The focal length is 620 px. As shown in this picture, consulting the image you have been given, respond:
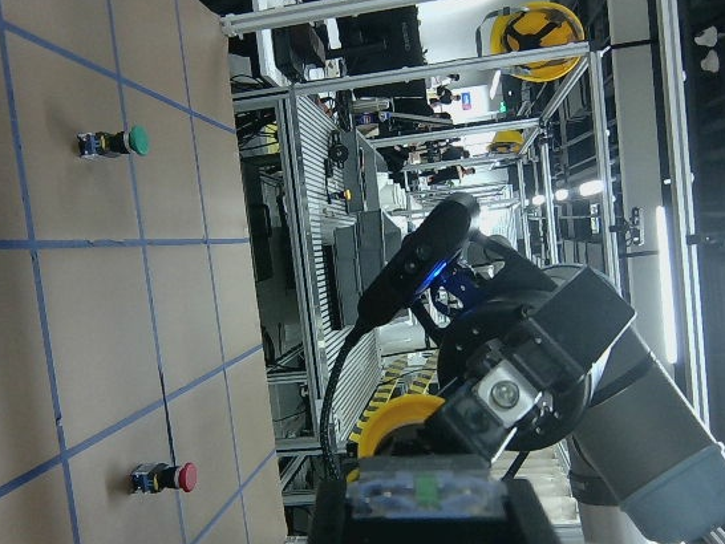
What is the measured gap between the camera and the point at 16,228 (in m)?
0.654

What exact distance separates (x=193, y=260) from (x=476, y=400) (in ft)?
2.875

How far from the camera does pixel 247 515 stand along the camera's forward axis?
1171mm

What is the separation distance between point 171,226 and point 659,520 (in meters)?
0.810

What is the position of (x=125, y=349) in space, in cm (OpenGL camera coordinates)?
(-31.2, -10.3, -82.5)

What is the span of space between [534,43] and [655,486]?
1966 mm

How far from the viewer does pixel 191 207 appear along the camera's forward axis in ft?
3.523

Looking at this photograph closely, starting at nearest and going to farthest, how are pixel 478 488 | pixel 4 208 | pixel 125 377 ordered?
pixel 478 488
pixel 4 208
pixel 125 377

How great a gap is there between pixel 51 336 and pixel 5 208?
143 mm

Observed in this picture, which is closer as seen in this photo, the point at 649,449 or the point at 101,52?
the point at 649,449

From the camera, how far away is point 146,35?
0.975 m

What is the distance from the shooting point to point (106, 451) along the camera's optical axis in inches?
29.91

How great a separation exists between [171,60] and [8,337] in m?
0.603

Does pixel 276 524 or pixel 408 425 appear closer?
pixel 408 425

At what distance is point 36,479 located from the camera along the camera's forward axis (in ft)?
2.086

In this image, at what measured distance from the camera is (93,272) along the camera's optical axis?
2.541ft

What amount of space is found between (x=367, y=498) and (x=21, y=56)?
726 millimetres

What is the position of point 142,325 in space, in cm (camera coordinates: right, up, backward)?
(-30.6, -7.5, -87.4)

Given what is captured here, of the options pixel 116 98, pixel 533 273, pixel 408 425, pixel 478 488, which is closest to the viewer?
pixel 478 488

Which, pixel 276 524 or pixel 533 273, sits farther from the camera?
pixel 276 524

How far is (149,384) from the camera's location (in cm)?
87.2

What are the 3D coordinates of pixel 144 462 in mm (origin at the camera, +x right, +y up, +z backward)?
(-294, -257, -839)

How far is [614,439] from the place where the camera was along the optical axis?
0.401 metres
